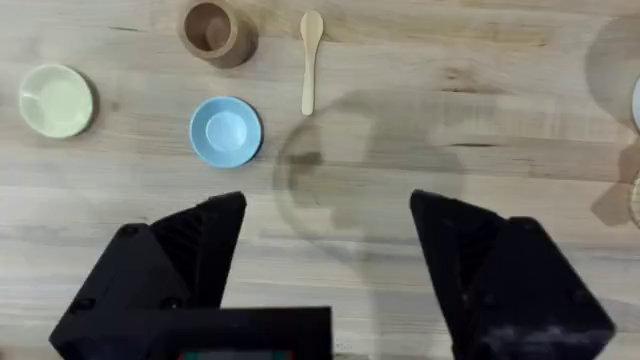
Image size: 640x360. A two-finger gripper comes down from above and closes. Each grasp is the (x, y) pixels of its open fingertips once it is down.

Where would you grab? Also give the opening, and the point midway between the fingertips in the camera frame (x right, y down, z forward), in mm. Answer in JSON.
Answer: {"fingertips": [[224, 91], [231, 171]], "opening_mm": 90, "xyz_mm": [-108, -48, 409]}

